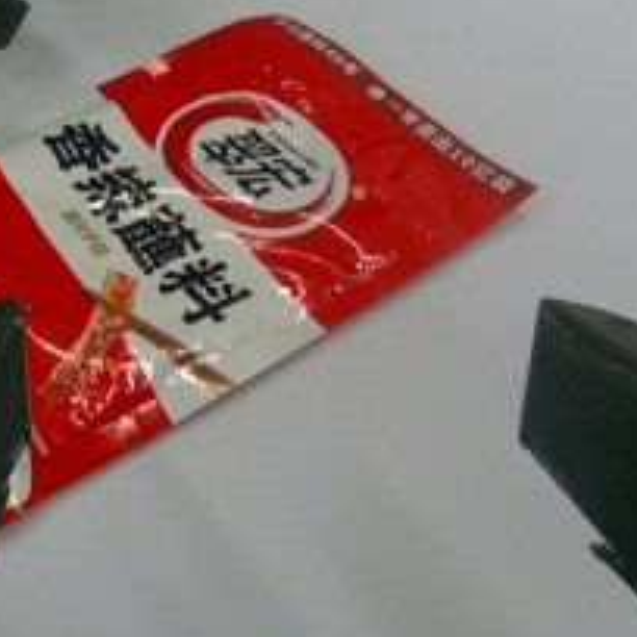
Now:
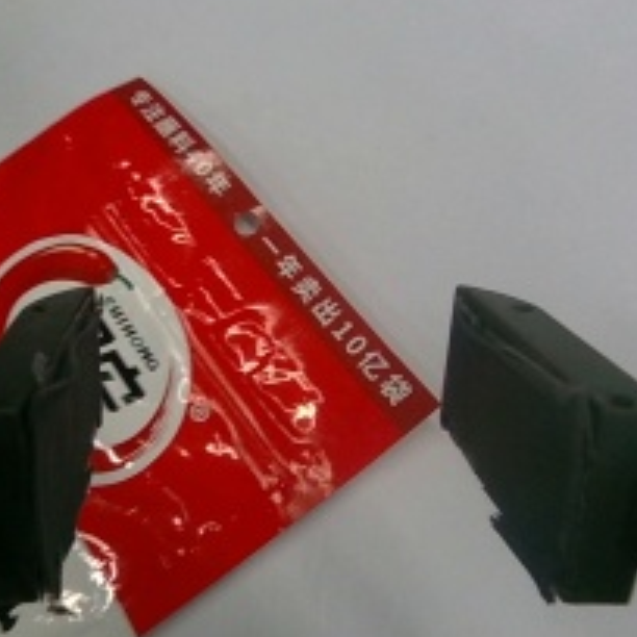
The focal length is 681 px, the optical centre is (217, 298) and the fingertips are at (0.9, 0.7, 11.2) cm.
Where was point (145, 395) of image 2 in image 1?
[313, 182]
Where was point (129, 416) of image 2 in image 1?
[304, 193]
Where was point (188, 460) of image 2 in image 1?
[353, 220]
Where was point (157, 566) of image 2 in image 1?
[337, 285]
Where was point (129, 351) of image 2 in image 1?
[296, 159]
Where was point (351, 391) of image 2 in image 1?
[468, 186]
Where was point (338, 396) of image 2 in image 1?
[459, 189]
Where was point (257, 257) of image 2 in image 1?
[386, 113]
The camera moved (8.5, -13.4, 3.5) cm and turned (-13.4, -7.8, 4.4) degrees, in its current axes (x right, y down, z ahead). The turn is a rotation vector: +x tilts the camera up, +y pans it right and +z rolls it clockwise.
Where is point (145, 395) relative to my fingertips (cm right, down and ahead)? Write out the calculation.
Same point in image 1: (313, 182)
Lens distortion: small
With the camera's turn undone = (313, 182) rotated by (13.4, 7.8, -4.4) degrees = (404, -10)
Shift in y = -10 - 395 = -405 px
Pixels from centre = -10 - 298 = -308 px
Depth = (focal length * move down - pixels from centre * move ahead) / shift = (681 * (-13.4) - (-308) * 3.5) / (-405) = (-9125.4 - (-1078)) / (-405) = -8047.4 / (-405) = 19.9 cm
Right of the camera = (x - centre x) * depth / focal length = (145 - 217) * 19.9 / 681 = -2.1 cm
Down from the camera = (y - centre y) * depth / focal length = (395 - 298) * 19.9 / 681 = 2.8 cm
From the fingertips = (right, down, depth) - fingertips = (-2.1, 2.8, 19.9) - (0.9, 0.7, 11.2) = (-3.0, 2.1, 8.7) cm
Is that point where the fingertips would close? no
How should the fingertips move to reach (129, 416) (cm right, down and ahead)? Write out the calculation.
Same point in image 1: (304, 193)
Lens distortion: small
With the camera's turn undone = (304, 193) rotated by (13.4, 7.8, -4.4) degrees = (395, 4)
Shift in y = 4 - 416 = -412 px
Pixels from centre = 4 - 298 = -294 px
Depth = (focal length * move down - pixels from centre * move ahead) / shift = (681 * (-13.4) - (-294) * 3.5) / (-412) = (-9125.4 - (-1029)) / (-412) = -8096.4 / (-412) = 19.7 cm
Right of the camera = (x - centre x) * depth / focal length = (129 - 217) * 19.7 / 681 = -2.5 cm
Down from the camera = (y - centre y) * depth / focal length = (416 - 298) * 19.7 / 681 = 3.4 cm
From the fingertips = (right, down, depth) - fingertips = (-2.5, 3.4, 19.7) - (0.9, 0.7, 11.2) = (-3.4, 2.7, 8.5) cm
Is that point where the fingertips would close? no
